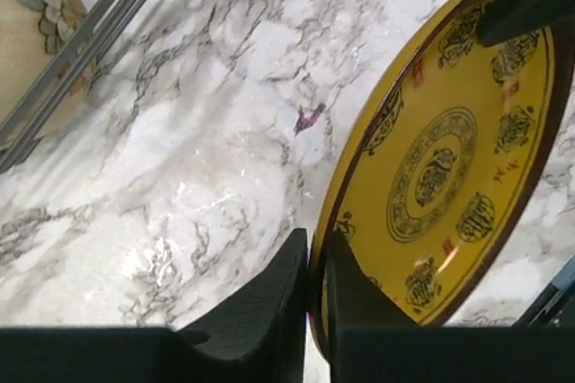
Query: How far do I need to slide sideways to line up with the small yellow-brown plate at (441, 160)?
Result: 4.4 cm right
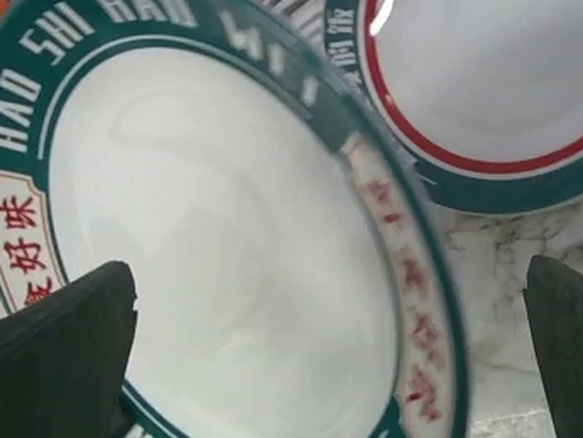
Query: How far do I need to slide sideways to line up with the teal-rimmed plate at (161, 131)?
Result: 5.4 cm left
